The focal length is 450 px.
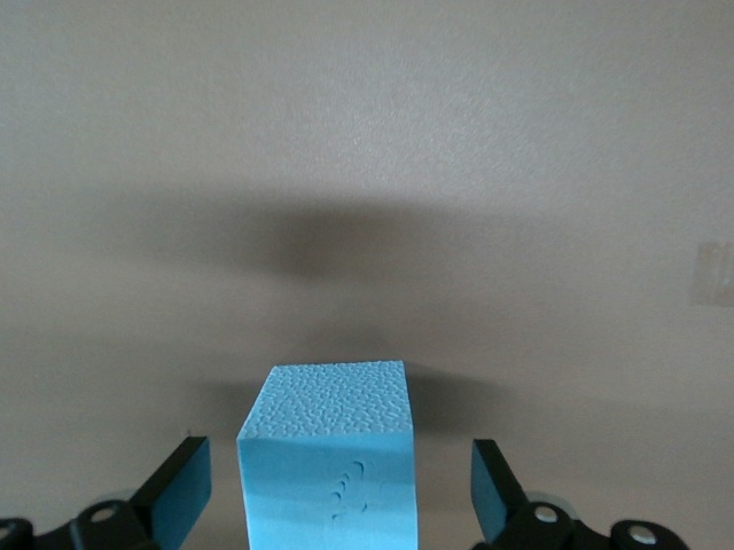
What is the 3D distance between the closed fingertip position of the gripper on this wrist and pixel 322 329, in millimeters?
49

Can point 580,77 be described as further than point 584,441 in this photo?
No

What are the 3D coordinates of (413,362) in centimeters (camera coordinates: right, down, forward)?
(1.8, 3.6, 19.1)

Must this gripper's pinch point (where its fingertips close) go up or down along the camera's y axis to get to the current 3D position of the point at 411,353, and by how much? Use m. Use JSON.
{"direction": "up", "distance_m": 0.031}

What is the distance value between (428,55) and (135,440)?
8.12 inches

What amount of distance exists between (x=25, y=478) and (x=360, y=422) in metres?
0.17

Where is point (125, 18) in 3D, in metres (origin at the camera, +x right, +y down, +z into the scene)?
(-0.091, -0.097, 0.164)

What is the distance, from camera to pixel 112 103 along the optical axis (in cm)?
17.0

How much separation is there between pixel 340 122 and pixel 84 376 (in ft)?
0.51

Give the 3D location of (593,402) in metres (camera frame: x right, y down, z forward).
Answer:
(0.098, 0.054, 0.193)

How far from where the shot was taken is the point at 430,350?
0.19 meters

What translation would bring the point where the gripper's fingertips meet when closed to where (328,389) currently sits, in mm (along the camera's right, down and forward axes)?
(-6, -21, 4)

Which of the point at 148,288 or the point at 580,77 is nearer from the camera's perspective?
the point at 580,77

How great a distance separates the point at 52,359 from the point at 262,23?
166 mm

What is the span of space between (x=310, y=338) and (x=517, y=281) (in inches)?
3.54

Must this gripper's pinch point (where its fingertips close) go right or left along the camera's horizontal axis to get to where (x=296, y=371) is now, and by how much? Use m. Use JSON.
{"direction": "left", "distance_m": 0.020}

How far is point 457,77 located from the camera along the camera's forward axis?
167 millimetres

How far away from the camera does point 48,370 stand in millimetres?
194

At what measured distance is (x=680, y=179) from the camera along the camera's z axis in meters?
0.17

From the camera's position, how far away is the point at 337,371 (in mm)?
182

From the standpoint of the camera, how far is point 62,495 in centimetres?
20.7

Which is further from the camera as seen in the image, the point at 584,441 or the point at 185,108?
the point at 584,441

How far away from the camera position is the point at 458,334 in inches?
7.40

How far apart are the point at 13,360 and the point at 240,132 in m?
0.14

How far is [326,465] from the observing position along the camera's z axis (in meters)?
0.14
